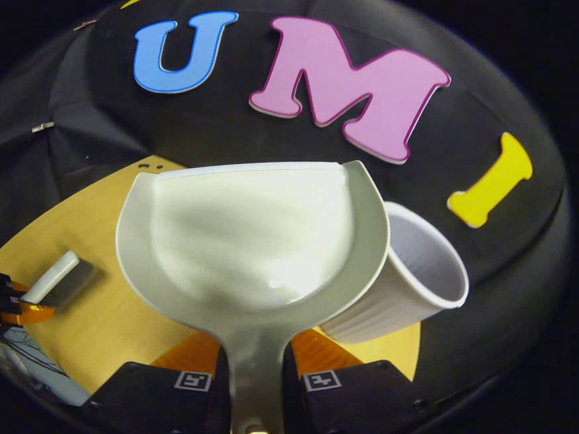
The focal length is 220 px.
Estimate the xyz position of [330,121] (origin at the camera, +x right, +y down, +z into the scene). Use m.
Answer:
(0.073, -0.176, 0.309)

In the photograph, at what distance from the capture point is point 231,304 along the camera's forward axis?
0.132m

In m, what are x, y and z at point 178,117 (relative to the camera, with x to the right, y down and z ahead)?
(-0.226, -0.251, 0.363)

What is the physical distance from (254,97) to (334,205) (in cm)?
27.7

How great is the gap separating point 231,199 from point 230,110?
0.911ft

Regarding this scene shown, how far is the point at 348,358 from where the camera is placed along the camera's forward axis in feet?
0.265

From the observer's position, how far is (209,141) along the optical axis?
1.300 ft

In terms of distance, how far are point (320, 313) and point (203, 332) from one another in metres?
0.073

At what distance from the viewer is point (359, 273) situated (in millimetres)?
134

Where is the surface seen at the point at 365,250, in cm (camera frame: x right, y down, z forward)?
(5.6, 2.7, 14.7)

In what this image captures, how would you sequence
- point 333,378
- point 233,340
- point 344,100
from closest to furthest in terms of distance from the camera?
point 333,378
point 233,340
point 344,100

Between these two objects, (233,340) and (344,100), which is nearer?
(233,340)

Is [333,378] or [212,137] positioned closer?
[333,378]

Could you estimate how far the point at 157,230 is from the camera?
0.147m

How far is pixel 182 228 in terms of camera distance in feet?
0.500

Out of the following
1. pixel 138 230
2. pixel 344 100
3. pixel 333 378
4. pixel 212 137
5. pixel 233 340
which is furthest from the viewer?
pixel 212 137

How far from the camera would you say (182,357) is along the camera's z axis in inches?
2.83

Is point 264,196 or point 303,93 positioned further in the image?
point 303,93

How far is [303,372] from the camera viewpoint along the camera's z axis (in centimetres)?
7.1

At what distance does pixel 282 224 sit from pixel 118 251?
124 mm

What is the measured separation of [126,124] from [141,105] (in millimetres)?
106

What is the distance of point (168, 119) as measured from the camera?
1.211 feet

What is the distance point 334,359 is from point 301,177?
150 mm
